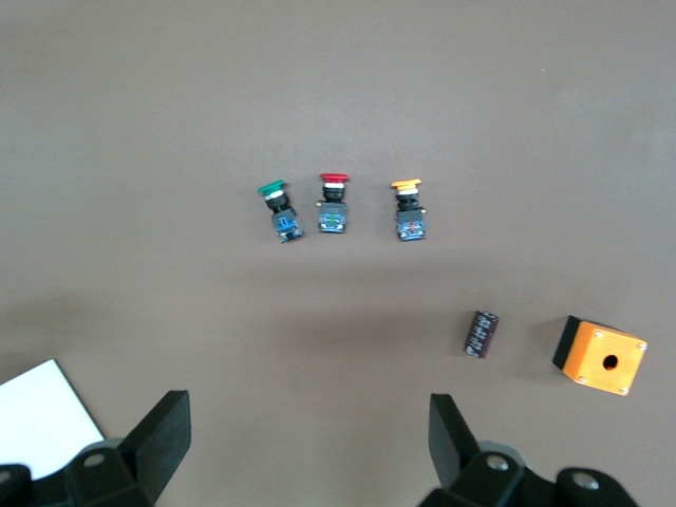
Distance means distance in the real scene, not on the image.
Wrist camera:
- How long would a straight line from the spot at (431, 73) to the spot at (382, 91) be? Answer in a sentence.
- The spot at (382, 91) lies at a distance from the spot at (431, 73) of about 68 millimetres.
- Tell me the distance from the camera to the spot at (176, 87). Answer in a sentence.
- From where the picture was taken, the spot at (176, 87) is about 549 millimetres away.
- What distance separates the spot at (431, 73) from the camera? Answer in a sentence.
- The distance from the camera to the spot at (431, 73) is 539 millimetres.
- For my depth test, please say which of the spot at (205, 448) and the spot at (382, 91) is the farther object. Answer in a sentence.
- Of the spot at (205, 448) and the spot at (382, 91), the more remote from the camera is the spot at (205, 448).
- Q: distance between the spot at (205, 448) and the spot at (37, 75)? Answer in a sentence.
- The straight-line distance between the spot at (205, 448) and the spot at (37, 75) is 586 millimetres.
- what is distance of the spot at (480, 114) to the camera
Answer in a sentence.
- The spot at (480, 114) has a depth from the camera of 545 millimetres.
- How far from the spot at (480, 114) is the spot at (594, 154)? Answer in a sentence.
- In the real scene, the spot at (594, 154) and the spot at (480, 114) are separated by 166 millimetres, point to point.
